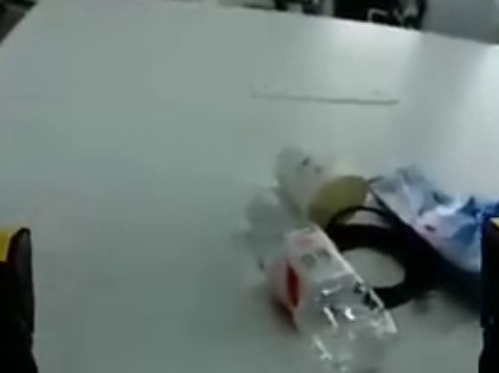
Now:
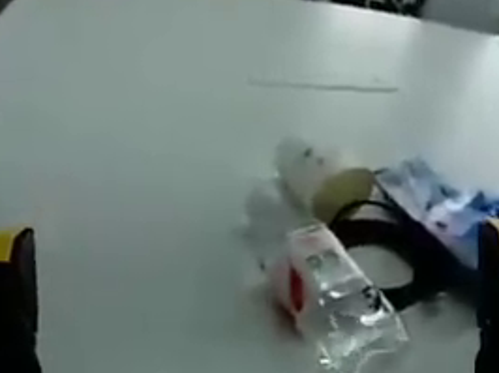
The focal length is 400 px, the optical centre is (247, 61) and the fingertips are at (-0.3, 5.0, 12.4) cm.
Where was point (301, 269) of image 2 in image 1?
[297, 267]
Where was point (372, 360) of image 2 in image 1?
[362, 352]
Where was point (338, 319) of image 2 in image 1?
[333, 313]
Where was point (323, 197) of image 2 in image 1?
[319, 203]
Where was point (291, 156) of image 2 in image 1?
[290, 165]
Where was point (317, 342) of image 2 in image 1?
[313, 335]
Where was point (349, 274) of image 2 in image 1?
[341, 271]
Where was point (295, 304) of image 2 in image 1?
[292, 300]
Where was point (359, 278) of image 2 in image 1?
[350, 275]
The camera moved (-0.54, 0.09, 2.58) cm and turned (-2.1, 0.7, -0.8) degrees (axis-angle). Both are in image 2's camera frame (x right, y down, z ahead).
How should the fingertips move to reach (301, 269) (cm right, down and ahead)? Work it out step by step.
Match in image 1: (297, 267)
Lens distortion: too large to triangulate
Estimated depth: about 23.4 cm
Right of the camera: about 3.5 cm
Down from the camera: about 13.5 cm
From the fingertips = (right, down, depth) - fingertips = (3.5, 13.5, 23.4) - (-0.3, 5.0, 12.4) = (3.8, 8.5, 11.0) cm
Between the fingers? no
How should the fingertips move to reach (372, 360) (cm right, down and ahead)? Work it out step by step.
Match in image 1: (362, 352)
Lens distortion: too large to triangulate
Estimated depth: about 19.9 cm
Right of the camera: about 8.2 cm
Down from the camera: about 19.7 cm
From the fingertips = (right, down, depth) - fingertips = (8.2, 19.7, 19.9) - (-0.3, 5.0, 12.4) = (8.5, 14.7, 7.5) cm
Between the fingers? no
